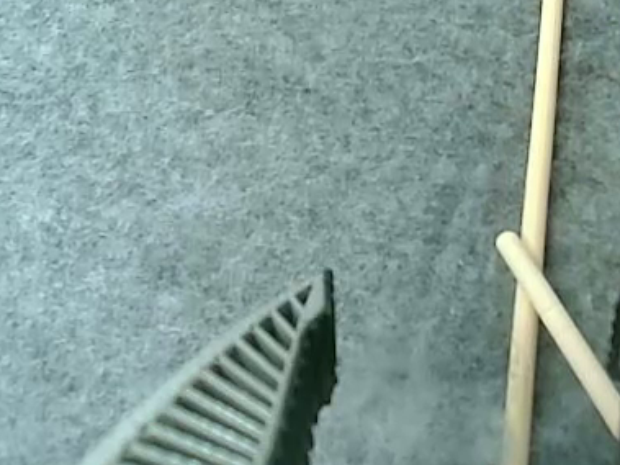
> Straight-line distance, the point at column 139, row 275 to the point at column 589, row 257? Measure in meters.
0.112 m.
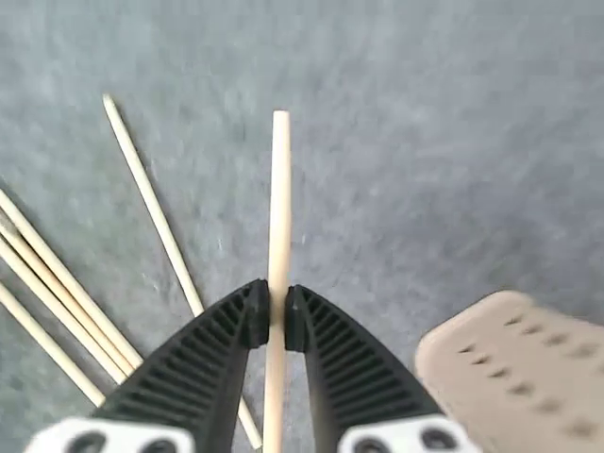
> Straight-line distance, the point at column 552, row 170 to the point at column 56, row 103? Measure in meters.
0.261 m.
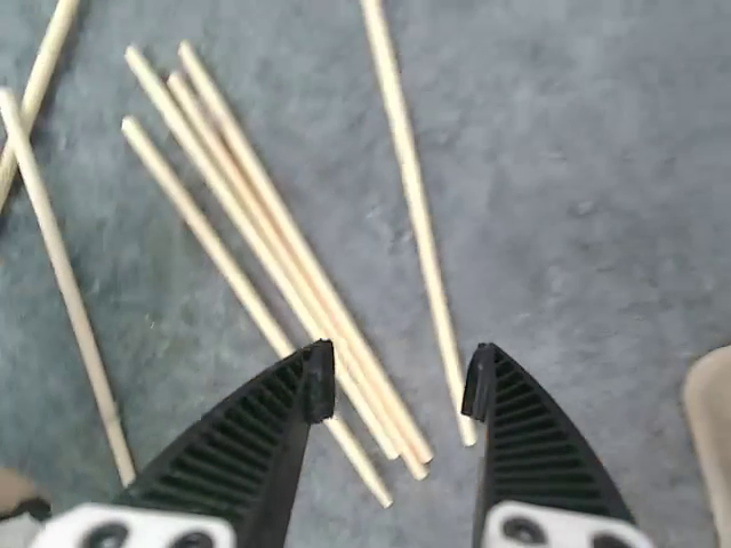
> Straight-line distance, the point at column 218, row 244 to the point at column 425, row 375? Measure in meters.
0.100 m.
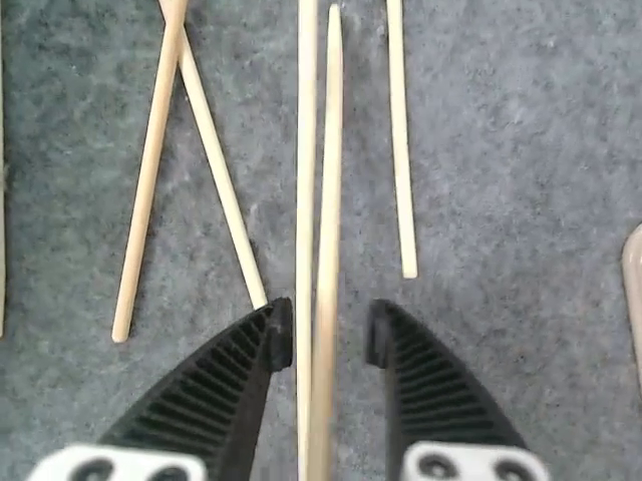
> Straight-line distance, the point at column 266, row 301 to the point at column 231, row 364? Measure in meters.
0.072 m.
